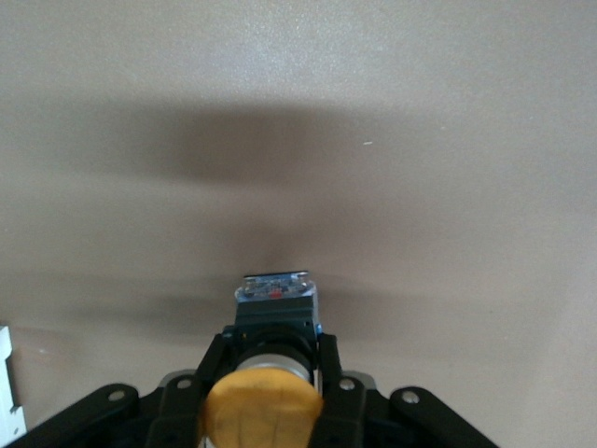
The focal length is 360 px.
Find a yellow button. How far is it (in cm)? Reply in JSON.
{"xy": [257, 408], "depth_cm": 10.5}
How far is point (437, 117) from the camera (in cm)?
15.8
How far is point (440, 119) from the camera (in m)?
0.158
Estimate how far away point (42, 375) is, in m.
0.190
